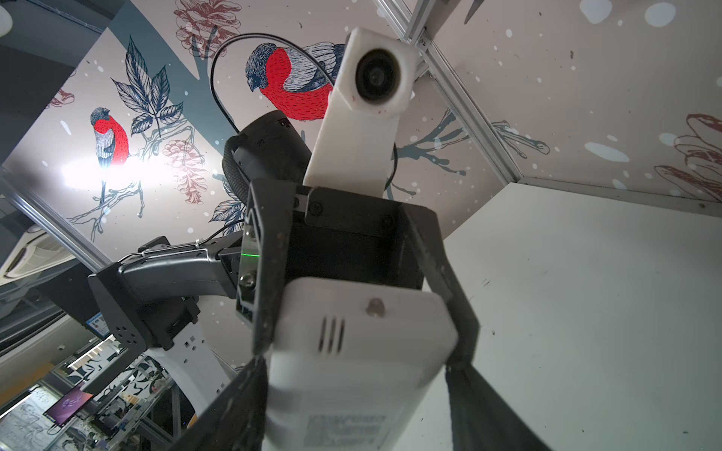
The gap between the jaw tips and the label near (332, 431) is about 2.0 centimeters.
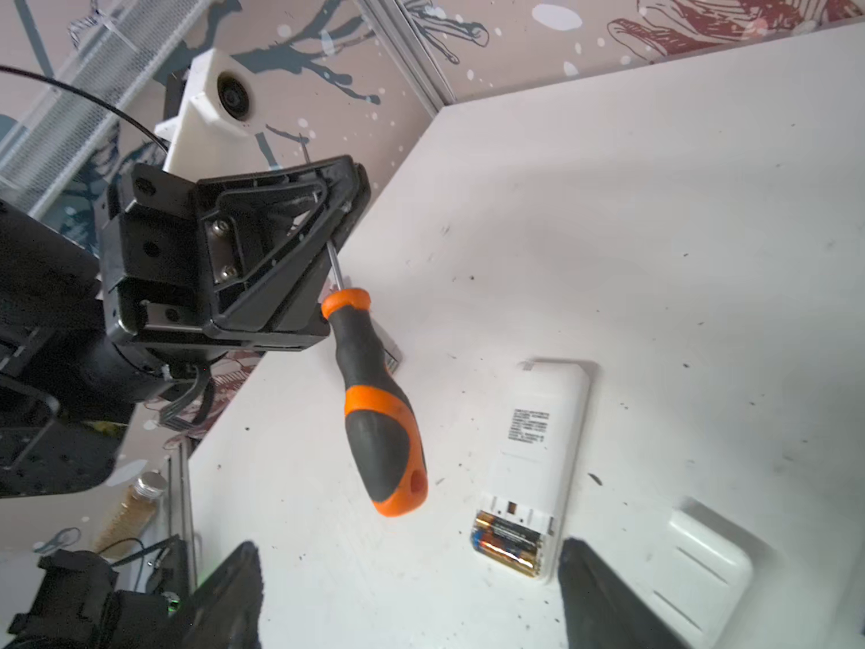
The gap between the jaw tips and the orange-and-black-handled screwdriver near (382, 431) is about 4.4 centimeters.
